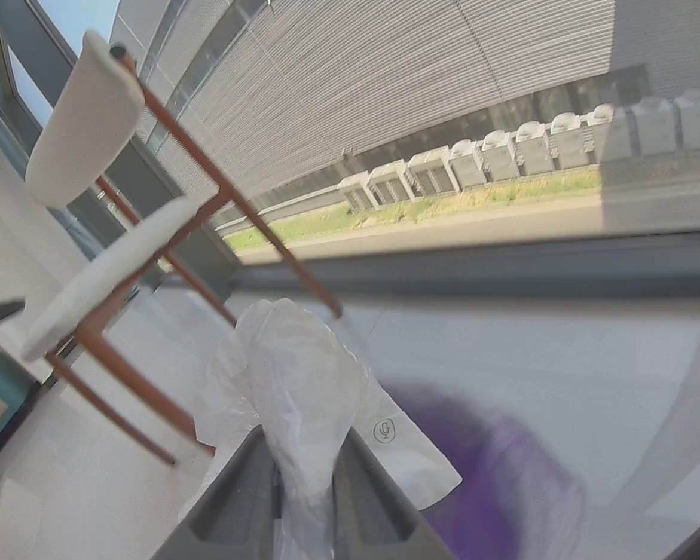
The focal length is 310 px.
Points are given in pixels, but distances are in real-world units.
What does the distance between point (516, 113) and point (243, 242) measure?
105.6 centimetres

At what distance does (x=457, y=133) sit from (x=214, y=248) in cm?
101.6

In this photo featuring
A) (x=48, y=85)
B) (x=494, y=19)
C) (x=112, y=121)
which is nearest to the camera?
(x=494, y=19)

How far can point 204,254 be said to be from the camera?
115.1cm

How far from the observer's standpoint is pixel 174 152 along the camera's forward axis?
96.2cm

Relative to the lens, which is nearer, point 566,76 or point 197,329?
point 566,76

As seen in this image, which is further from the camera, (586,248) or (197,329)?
(197,329)

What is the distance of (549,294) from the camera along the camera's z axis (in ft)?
1.531

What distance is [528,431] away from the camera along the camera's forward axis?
13.92 inches

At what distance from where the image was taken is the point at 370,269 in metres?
0.735

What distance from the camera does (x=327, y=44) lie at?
448 mm

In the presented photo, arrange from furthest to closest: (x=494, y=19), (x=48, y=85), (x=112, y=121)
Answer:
(x=48, y=85)
(x=112, y=121)
(x=494, y=19)

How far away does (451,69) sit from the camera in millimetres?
395

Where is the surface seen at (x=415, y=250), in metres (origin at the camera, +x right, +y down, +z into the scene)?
(0.147, -0.065, 0.687)

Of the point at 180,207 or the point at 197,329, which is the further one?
the point at 197,329

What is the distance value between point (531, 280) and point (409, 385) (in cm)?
26.1

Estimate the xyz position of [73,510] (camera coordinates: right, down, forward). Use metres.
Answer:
(-0.847, 0.764, 0.606)

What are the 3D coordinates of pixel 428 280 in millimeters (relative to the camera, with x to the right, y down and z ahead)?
(154, 0, 602)

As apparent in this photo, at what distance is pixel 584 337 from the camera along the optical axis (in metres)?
0.398

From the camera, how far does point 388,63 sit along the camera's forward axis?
1.395 feet

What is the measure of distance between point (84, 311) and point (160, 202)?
0.880 metres

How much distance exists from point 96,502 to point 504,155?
51.31 inches

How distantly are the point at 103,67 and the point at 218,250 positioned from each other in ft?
3.034
